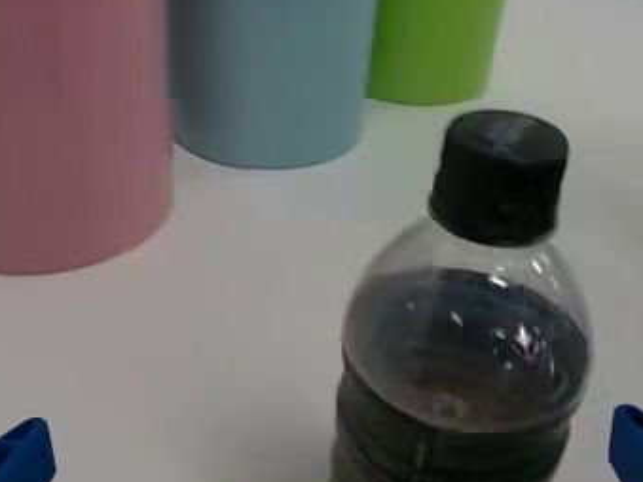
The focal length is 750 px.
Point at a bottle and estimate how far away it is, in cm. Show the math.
Position in the image: (456, 429)
Edge pixels: (339, 377), (581, 401)
Apparent span = √((581 - 339)² + (401 - 377)²) = 243 px
Actual span ≈ 6.5 cm
Distance from the camera = focal length × actual span / apparent span = 750 × 6.5 / 243 = 20.1 cm
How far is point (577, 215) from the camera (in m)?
0.502
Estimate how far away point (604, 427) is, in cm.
34.1
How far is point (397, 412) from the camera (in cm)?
19.1
